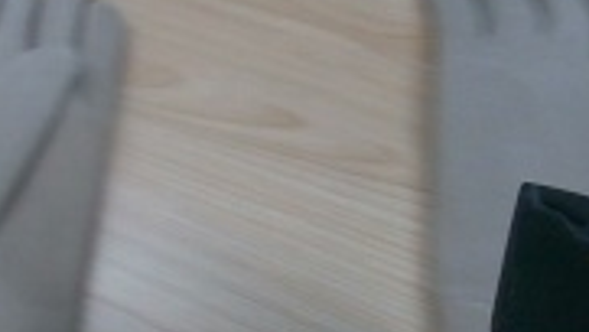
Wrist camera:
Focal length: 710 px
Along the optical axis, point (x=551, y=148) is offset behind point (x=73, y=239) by 1.3 in.
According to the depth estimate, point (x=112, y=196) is 9.3 in from the camera.
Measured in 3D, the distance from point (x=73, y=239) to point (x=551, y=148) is 6.3 in.
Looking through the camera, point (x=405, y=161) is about 10.4 in away.
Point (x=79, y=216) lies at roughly 9.0 in from the camera.
